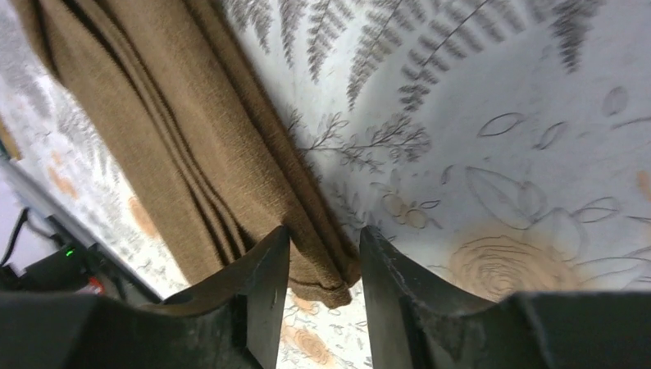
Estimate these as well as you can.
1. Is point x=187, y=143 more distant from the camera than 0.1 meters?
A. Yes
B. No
A.
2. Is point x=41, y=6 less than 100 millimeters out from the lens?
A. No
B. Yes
A.
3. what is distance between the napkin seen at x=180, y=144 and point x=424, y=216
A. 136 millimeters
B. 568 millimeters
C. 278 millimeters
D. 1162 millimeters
A.
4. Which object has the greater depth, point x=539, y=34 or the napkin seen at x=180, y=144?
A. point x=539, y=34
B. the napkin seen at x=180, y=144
B.
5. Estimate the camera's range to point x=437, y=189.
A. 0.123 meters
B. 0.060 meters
A.
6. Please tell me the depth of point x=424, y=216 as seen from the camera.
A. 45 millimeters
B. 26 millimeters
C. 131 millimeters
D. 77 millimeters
C.
